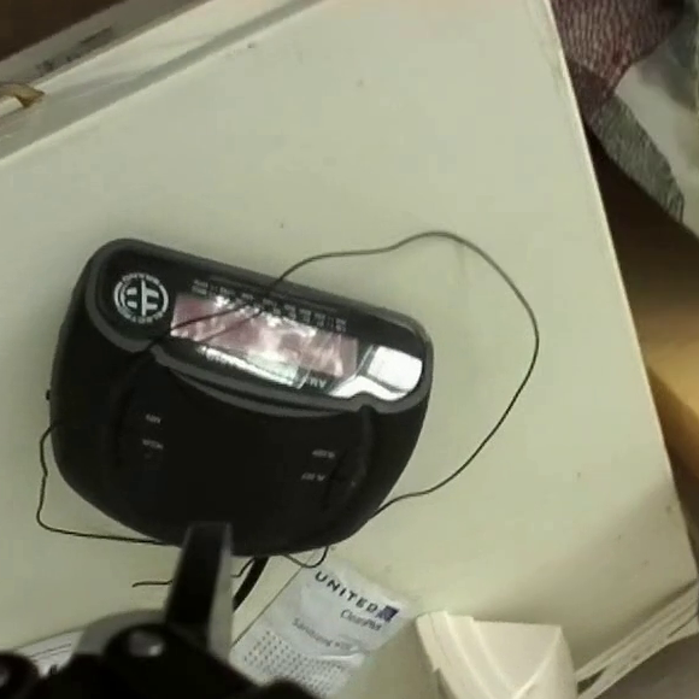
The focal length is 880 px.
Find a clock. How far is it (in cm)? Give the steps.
Pixel: (242, 404)
Opposite edges: (53, 364), (407, 463)
Apparent size = sqrt((407 - 53)**2 + (463 - 364)**2) = 368 px
Actual size ~ 13.7 cm
Depth = focal length * actual size / apparent size = 880 * 13.7 / 368 = 32.8 cm
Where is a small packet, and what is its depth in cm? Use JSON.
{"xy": [327, 621], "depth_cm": 42.9}
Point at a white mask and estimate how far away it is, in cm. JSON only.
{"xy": [506, 675], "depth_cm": 40.6}
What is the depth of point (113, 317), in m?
0.299
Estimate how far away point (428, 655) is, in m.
0.424
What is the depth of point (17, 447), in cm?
36.1
